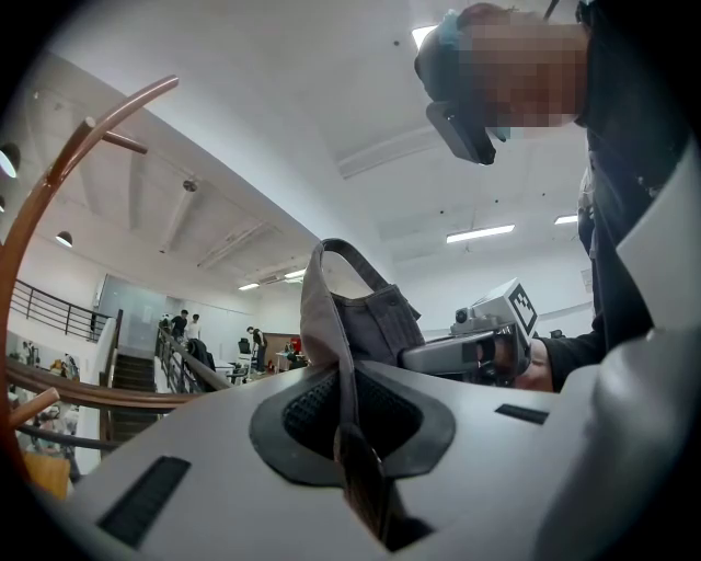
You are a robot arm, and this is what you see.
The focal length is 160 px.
Can you tell me which is farther away, the point at (292, 150) or the point at (264, 319)? -> the point at (264, 319)
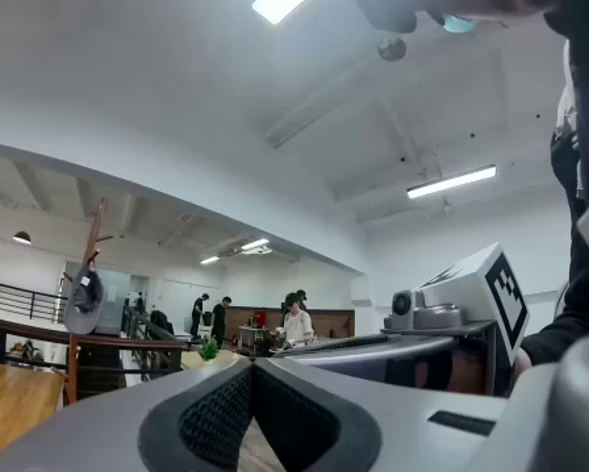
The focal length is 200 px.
Can you tell me which is farther away, the point at (416, 147) or the point at (211, 258)? -> the point at (211, 258)
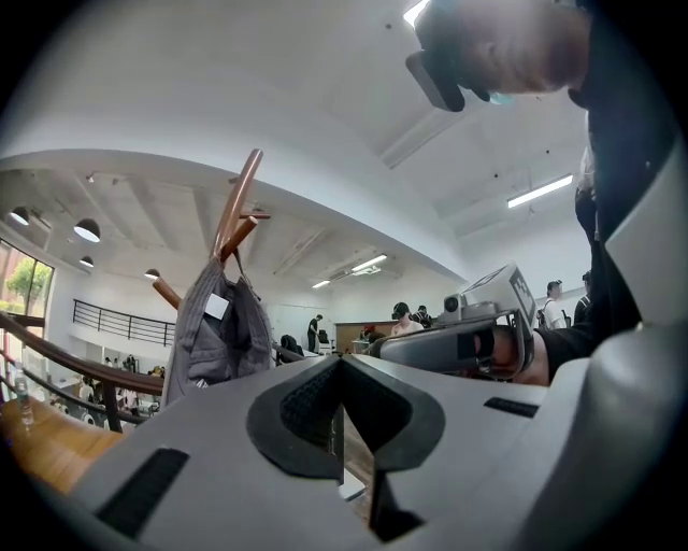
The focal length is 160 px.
Can you tell me which is farther away, the point at (366, 154) or the point at (289, 217)? -> the point at (289, 217)
